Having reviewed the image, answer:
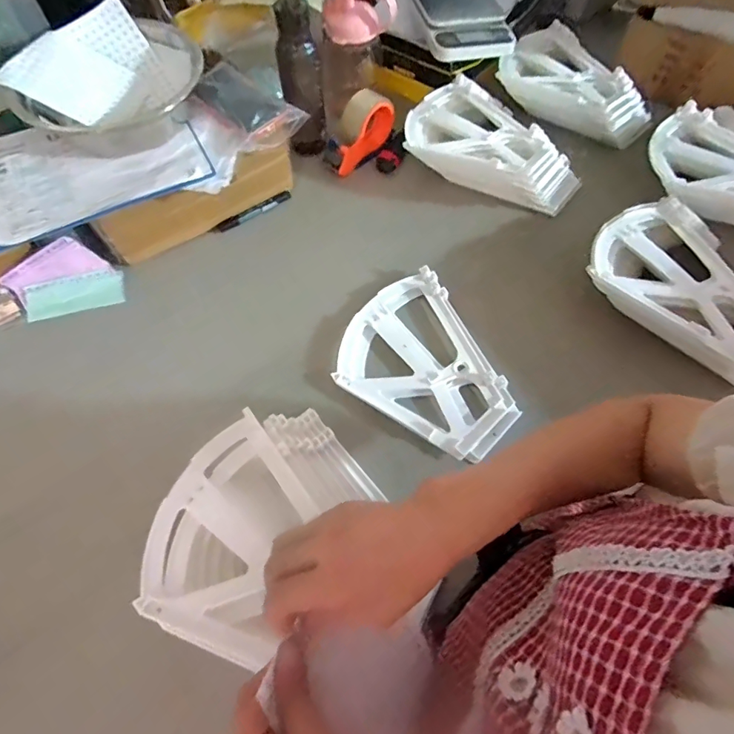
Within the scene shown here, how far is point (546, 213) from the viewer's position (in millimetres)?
762

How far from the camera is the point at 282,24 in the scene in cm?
66.1

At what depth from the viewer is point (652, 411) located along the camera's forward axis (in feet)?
1.256

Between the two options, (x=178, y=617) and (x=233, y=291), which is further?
(x=233, y=291)

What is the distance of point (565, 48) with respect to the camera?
90.0 cm

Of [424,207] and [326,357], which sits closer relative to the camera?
[326,357]

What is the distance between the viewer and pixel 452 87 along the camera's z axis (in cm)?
83.1

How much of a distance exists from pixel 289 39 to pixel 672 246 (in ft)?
2.124

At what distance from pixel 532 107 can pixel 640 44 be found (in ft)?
0.879

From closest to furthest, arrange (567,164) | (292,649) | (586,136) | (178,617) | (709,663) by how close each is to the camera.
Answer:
(709,663) → (292,649) → (178,617) → (567,164) → (586,136)

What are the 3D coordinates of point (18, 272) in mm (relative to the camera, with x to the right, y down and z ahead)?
(-522, -142, 685)

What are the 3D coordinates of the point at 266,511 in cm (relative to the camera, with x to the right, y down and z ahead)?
(-10.9, 15.8, 49.8)

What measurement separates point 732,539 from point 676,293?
0.478 meters

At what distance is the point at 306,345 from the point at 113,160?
372mm

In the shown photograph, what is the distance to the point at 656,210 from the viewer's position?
68.8 cm

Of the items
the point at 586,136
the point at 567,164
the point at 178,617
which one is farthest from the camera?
the point at 586,136

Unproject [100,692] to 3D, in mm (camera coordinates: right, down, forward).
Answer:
(-402, 491, 690)

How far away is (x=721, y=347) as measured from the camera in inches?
21.64

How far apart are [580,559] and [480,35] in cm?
86.6

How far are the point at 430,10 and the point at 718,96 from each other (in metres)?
0.599

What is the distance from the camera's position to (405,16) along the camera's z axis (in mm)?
891

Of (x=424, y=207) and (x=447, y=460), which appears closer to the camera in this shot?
(x=447, y=460)

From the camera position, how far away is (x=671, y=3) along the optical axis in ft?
2.586
